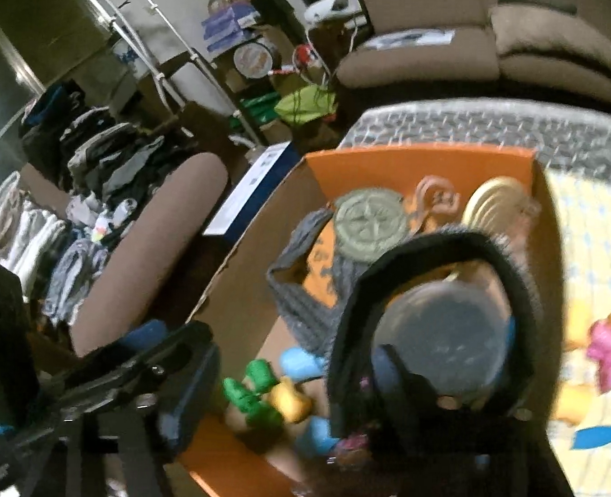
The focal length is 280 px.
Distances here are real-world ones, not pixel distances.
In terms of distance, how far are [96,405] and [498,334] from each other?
199 millimetres

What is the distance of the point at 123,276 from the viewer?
58.7 centimetres

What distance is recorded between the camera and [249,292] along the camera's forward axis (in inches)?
9.84

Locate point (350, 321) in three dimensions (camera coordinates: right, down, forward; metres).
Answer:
(0.028, 0.044, 0.165)

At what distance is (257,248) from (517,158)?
0.239 meters

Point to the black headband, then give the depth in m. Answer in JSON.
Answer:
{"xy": [439, 253], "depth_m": 0.154}

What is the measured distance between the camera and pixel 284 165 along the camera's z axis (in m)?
0.852

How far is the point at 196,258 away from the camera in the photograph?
761mm

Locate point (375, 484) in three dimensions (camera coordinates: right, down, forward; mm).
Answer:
(48, 151, 128)

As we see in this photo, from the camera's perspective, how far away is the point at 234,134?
114.3 centimetres

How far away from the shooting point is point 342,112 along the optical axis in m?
1.141

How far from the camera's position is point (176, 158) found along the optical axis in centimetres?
79.2

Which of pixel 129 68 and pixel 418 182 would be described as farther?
pixel 129 68

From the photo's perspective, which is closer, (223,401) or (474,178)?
(474,178)

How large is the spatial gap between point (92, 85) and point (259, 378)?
5.810 feet

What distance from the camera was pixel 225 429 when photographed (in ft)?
0.716

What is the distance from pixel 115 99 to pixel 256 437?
156.6 cm

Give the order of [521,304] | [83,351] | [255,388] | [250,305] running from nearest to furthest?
1. [521,304]
2. [255,388]
3. [250,305]
4. [83,351]
